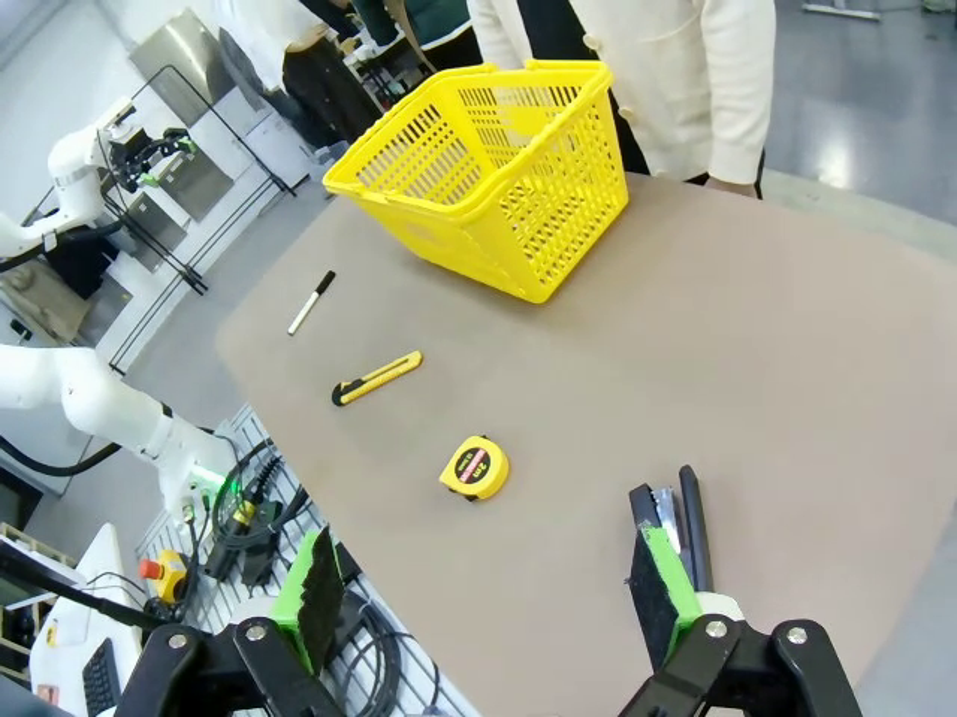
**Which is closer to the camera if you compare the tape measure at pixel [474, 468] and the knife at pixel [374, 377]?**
tape measure

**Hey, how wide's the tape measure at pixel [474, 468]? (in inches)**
2.3

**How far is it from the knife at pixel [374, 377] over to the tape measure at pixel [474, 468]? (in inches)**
9.4

